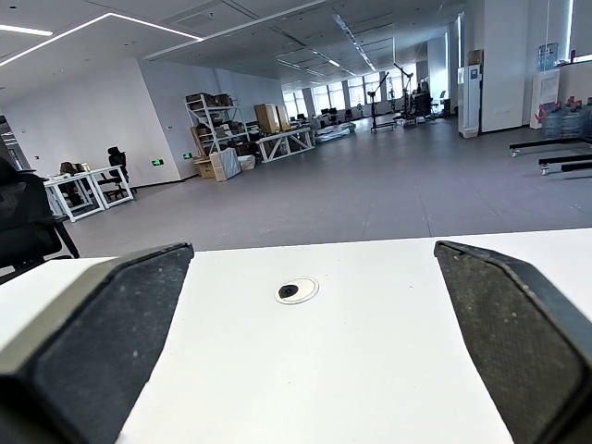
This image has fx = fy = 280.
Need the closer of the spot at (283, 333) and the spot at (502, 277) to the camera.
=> the spot at (502, 277)
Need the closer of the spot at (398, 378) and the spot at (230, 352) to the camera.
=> the spot at (398, 378)
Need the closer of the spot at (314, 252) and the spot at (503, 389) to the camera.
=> the spot at (503, 389)
